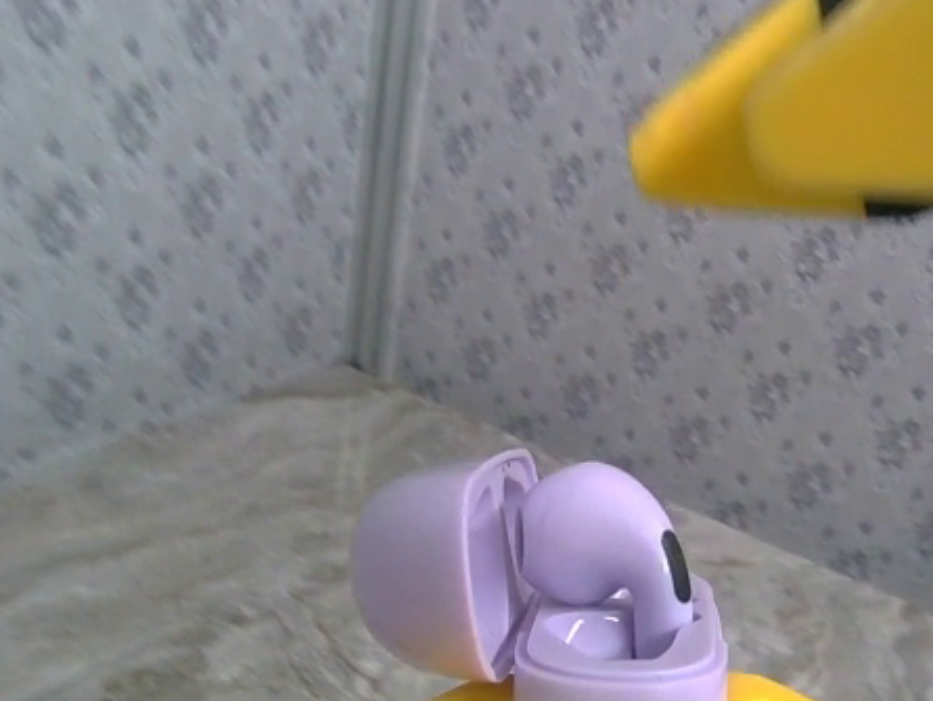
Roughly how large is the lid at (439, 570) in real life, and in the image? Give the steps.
Physical size: about 2.0 cm
Edges: (433, 670), (447, 468)
Size in the image = sqrt((447 - 433)^2 + (670 - 468)^2) = 202 px
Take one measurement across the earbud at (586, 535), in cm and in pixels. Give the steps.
Physical size: about 1.9 cm
Edges: (525, 496), (692, 603)
Size in the image = sqrt((692 - 525)^2 + (603 - 496)^2) = 198 px
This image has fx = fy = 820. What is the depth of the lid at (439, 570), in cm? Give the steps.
Depth = focal length * physical size / size in the image = 820 * 2.0 / 202 = 8.1 cm
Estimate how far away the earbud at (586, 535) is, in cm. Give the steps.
Depth = focal length * physical size / size in the image = 820 * 1.9 / 198 = 7.9 cm
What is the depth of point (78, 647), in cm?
43.3
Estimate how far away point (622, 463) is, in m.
0.826
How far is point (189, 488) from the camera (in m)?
0.585
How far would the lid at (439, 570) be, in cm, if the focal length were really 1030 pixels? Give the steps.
Depth = focal length * physical size / size in the image = 1030 * 2.0 / 202 = 10.2 cm
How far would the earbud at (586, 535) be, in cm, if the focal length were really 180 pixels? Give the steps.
Depth = focal length * physical size / size in the image = 180 * 1.9 / 198 = 1.7 cm
